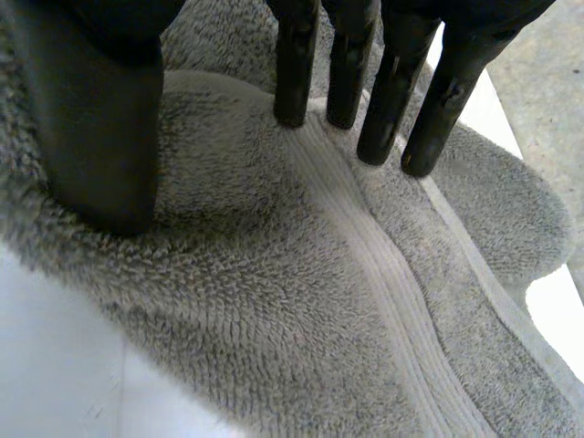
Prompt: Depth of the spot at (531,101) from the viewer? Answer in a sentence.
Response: Seen from the camera, the spot at (531,101) lies at a depth of 21.4 in.

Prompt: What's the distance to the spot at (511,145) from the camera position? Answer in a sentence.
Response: From the viewpoint of this photo, the spot at (511,145) is 20.9 in away.

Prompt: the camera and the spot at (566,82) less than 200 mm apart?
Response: No

